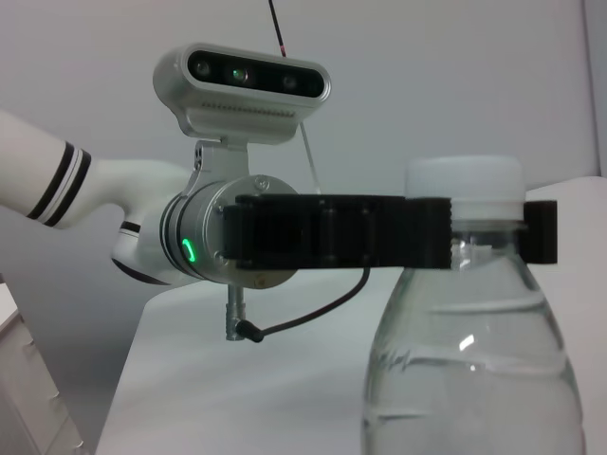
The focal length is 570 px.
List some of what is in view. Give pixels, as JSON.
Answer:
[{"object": "bottle", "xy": [469, 342]}]

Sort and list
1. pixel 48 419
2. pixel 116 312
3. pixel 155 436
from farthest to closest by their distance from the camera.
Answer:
pixel 48 419, pixel 116 312, pixel 155 436

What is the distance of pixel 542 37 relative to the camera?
689mm

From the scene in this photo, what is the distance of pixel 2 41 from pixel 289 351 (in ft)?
1.546

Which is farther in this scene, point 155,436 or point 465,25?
point 465,25

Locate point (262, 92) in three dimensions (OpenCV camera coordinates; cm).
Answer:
(-2.1, -6.0, 25.4)

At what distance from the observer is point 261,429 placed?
1.431 feet

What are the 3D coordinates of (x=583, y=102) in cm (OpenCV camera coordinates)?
(33.8, -15.6, 71.5)

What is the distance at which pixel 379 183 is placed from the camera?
29.55 inches

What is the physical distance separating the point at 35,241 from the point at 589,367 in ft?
1.994

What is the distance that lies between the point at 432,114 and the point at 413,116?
2.2cm

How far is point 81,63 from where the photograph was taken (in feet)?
2.181

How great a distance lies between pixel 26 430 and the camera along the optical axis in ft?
4.598

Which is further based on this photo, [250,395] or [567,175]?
[567,175]

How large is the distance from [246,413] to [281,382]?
0.042 meters

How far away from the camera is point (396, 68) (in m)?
0.699

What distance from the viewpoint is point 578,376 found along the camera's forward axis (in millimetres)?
409

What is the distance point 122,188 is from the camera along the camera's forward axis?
1.321 ft
